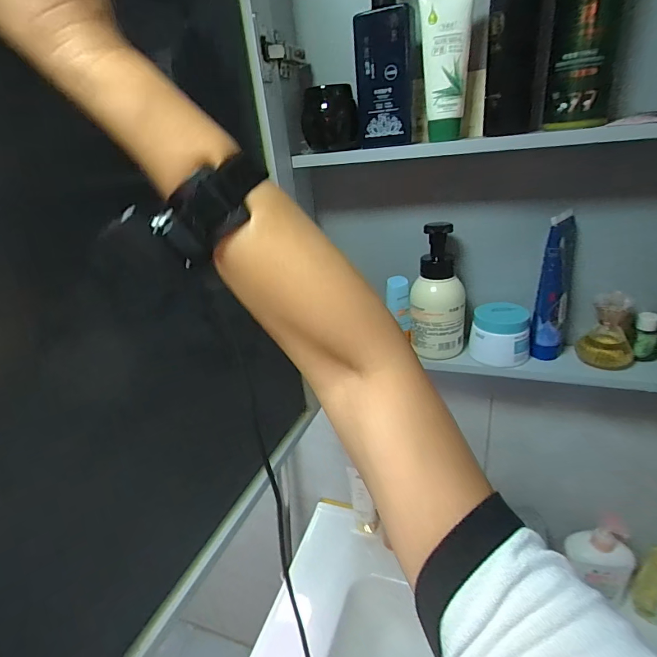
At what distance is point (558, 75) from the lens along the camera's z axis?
401 mm

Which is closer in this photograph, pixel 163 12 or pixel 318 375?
pixel 318 375

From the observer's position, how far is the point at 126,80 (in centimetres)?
20.7

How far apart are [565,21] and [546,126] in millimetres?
91

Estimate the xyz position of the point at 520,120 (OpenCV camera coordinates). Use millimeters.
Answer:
(206, -223, 434)

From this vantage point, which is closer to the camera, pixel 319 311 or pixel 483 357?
pixel 319 311

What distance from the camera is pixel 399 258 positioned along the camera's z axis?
0.56m

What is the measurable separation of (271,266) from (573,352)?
46.7 cm

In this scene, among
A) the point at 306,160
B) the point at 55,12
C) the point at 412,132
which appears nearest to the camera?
the point at 55,12

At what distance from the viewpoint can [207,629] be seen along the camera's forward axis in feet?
4.06

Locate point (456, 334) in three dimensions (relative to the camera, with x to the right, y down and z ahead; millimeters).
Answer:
(172, 8, 544)

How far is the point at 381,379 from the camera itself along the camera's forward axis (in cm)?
23.7

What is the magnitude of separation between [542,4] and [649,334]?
38.4 centimetres

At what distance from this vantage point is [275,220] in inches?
8.97

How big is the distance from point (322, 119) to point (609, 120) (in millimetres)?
303

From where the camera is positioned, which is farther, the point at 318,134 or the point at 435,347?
the point at 435,347

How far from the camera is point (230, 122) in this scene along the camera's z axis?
559 mm

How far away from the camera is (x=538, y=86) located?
415mm

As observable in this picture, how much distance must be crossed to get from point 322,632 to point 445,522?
22.86 inches

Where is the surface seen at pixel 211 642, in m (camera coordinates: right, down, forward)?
(-0.355, 0.954, 1.227)

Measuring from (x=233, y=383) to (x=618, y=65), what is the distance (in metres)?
0.53

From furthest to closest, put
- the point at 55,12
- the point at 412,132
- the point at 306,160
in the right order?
the point at 306,160, the point at 412,132, the point at 55,12

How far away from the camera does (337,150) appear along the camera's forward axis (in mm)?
495
